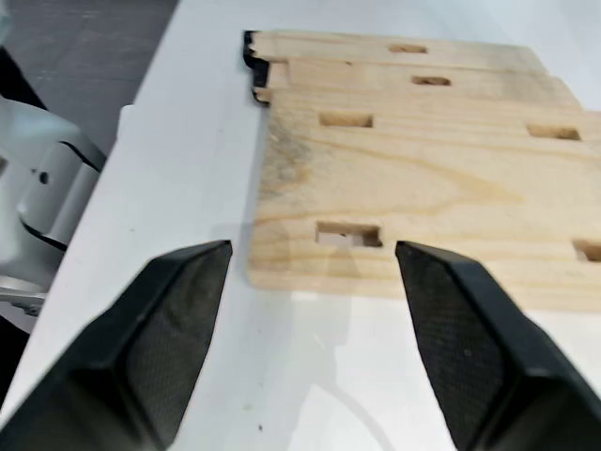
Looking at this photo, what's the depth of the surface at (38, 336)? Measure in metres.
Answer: About 0.147 m
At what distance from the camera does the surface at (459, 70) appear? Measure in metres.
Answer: About 0.216 m
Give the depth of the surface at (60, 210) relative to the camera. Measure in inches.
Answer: About 7.6 in
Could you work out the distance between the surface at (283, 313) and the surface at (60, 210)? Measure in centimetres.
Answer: About 17.0 cm
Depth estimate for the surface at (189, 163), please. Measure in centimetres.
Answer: About 19.9 cm
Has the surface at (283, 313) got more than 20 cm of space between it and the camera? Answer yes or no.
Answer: No
